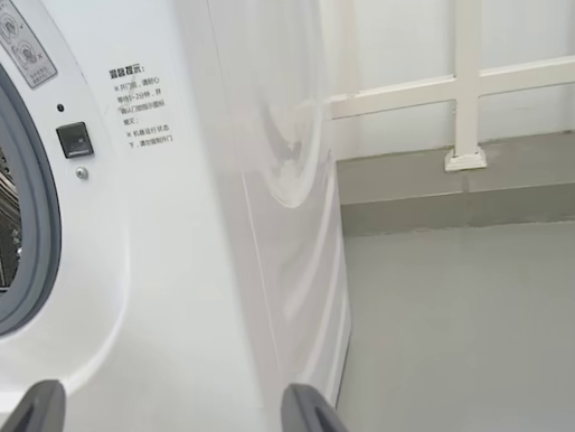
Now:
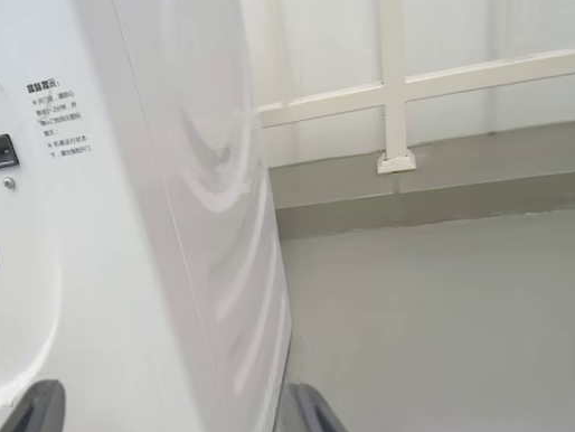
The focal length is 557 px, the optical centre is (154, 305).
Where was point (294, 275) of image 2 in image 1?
[352, 275]
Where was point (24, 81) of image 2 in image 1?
[106, 66]
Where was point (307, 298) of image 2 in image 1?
[365, 299]
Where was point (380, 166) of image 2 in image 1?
[448, 163]
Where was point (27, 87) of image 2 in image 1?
[109, 73]
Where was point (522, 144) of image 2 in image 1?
out of view
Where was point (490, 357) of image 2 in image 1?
[566, 371]
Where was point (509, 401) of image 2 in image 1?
out of view
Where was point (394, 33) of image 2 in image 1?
[469, 24]
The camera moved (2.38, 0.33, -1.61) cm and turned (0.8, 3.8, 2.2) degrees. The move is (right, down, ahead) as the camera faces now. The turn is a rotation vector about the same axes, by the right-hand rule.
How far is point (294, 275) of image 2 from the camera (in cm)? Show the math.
In image 1: (352, 275)
Lens distortion: small
Corrected for the turn = (352, 275) rotated by (-0.8, -3.8, -2.2) degrees = (310, 277)
Disparity in x = 310 − 294 = 16 px
Pixels from centre = 310 − 154 = 156 px
Depth = (focal length × move right − pixels from centre × move ahead) / disparity = (557 × 2.38 − 156 × (-1.61)) / 16 = (1325.66 − (-251.16)) / 16 = 1576.82 / 16 = 98.6 cm
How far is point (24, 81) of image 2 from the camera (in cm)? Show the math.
In image 1: (106, 66)
Lens distortion: small
Corrected for the turn = (106, 66) rotated by (-0.8, -3.8, -2.2) degrees = (60, 76)
Disparity in x = 60 − 24 = 36 px
Pixels from centre = 60 − 154 = -94 px
Depth = (focal length × move right − pixels from centre × move ahead) / disparity = (557 × 2.38 − (-94) × (-1.61)) / 36 = (1325.66 − 151.34) / 36 = 1174.32 / 36 = 32.6 cm
